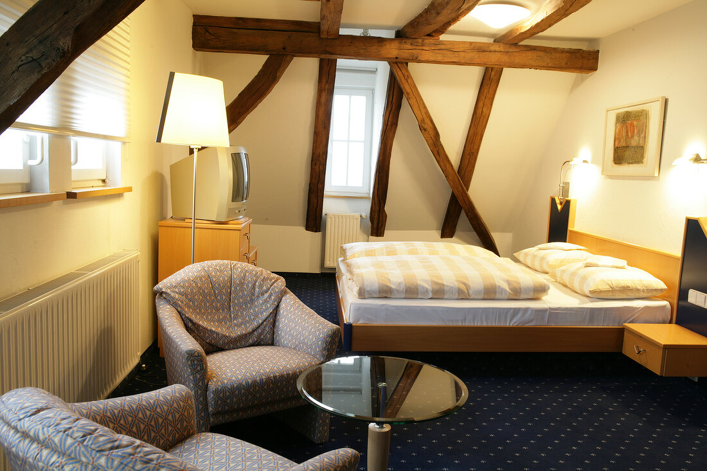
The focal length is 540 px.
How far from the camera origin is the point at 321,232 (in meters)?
5.93

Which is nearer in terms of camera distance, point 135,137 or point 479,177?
point 135,137

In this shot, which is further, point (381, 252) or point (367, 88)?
point (367, 88)

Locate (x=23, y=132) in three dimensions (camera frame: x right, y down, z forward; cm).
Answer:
(-131, -41, 213)

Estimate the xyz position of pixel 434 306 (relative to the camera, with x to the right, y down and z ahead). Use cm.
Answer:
(49, 43, 325)

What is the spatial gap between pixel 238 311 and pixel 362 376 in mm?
822

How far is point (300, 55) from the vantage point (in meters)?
4.45

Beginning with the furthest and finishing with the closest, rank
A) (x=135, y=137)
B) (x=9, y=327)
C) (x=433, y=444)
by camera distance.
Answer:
(x=135, y=137) > (x=433, y=444) > (x=9, y=327)

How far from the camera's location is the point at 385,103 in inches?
199

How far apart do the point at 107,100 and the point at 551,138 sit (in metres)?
4.15

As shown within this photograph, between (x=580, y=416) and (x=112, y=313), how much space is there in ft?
8.11

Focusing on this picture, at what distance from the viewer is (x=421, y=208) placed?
5883mm

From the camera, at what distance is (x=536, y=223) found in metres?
5.59

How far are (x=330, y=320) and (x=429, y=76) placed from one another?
7.68ft

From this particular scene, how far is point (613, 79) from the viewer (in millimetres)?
4414

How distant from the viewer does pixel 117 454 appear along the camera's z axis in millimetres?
1053

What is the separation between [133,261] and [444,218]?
3849mm

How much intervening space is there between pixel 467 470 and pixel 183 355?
1.29 meters

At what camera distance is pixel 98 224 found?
2.63 m

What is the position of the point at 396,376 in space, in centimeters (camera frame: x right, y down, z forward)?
(18, 58, 221)

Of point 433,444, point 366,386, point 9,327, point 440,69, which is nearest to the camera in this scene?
point 9,327

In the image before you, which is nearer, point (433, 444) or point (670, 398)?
point (433, 444)

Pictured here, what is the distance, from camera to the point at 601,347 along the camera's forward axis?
3393 mm
